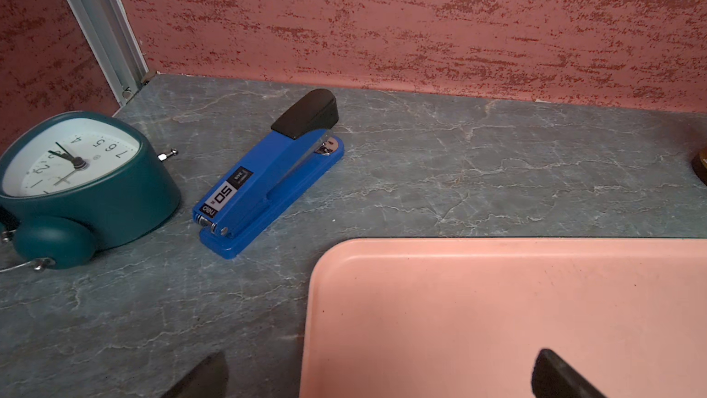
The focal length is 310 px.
Width of the blue stapler please. In centimeters, please. 5.2 centimetres.
What's the span of the blue stapler along its longest direction in centimeters? 14.7 centimetres.
Estimate the camera's range to the blue stapler. In centimeters, please. 23.8 centimetres.
What's the straight distance from the teal alarm clock at (72, 185) over to the blue stapler at (271, 185) in centimeters? 11.6 centimetres.
